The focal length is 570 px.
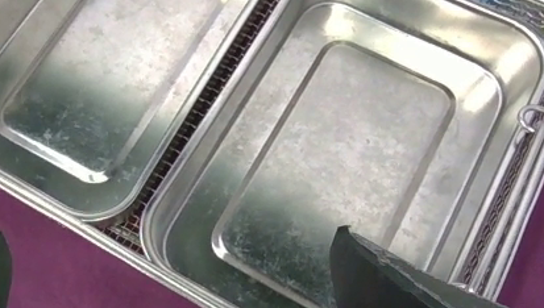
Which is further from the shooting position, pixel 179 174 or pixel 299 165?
pixel 299 165

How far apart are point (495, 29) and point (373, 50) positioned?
73 mm

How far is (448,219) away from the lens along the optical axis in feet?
1.190

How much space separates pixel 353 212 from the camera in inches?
14.09

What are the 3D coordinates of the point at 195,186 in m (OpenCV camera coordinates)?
(-0.048, 0.020, 0.351)

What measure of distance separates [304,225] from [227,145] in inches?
2.76

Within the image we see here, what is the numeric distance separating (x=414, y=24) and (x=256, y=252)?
184mm

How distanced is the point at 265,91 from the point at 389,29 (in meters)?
0.094

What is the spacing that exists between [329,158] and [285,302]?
9.5 centimetres

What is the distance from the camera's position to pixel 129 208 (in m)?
0.297

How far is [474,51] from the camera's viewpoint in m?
0.397

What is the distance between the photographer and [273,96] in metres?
0.382

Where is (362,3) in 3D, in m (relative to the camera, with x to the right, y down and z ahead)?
(0.058, -0.100, 0.399)

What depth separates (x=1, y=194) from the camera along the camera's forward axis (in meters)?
0.341

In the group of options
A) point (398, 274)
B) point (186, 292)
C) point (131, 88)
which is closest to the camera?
point (398, 274)

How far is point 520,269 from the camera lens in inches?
14.30

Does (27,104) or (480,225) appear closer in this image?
(480,225)

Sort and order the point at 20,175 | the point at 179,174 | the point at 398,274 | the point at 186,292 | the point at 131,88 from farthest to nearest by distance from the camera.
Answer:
the point at 131,88 → the point at 20,175 → the point at 179,174 → the point at 186,292 → the point at 398,274

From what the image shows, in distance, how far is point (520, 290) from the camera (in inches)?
14.11

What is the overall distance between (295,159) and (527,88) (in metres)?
0.141

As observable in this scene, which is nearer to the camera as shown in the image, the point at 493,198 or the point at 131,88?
the point at 493,198

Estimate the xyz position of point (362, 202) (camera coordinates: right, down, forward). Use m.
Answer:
(0.054, 0.030, 0.361)

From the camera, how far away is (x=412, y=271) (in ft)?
0.387
